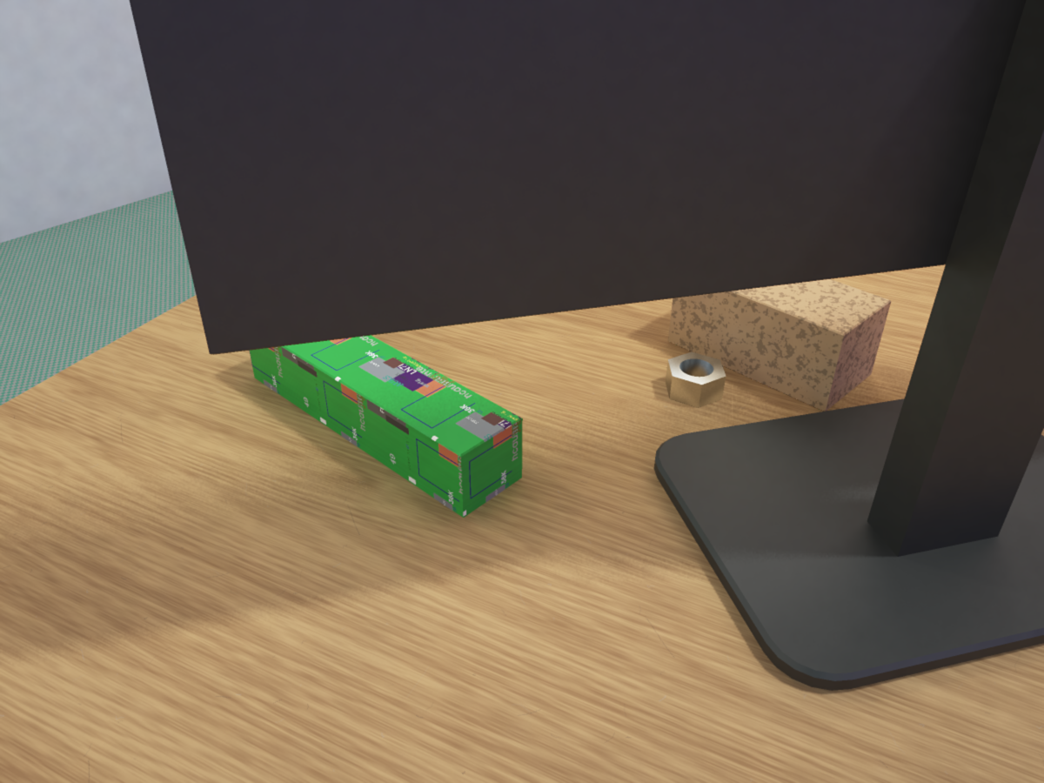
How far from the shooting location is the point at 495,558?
0.42 meters

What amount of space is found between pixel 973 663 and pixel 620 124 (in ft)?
0.89

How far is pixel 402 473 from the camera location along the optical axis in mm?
464

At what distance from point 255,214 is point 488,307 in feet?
0.28

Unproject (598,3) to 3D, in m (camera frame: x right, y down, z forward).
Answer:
(0.023, -0.116, 0.260)

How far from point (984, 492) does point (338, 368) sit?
1.075ft

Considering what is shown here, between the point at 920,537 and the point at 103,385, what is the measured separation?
46.7 centimetres

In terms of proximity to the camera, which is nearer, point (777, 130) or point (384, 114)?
point (384, 114)

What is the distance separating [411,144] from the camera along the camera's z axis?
0.27 meters

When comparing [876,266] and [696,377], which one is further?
[696,377]

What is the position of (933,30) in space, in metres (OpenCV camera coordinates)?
(0.139, -0.121, 0.293)

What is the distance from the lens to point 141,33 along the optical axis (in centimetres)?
23.3

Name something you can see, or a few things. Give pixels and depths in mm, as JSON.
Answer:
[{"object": "nut", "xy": [695, 379], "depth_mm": 517}]

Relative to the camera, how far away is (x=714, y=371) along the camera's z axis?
52.5 centimetres

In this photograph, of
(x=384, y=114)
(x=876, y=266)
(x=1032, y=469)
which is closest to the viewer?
(x=384, y=114)

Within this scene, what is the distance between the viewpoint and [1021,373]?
358mm

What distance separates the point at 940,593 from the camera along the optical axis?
387mm

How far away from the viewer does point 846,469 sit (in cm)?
45.9
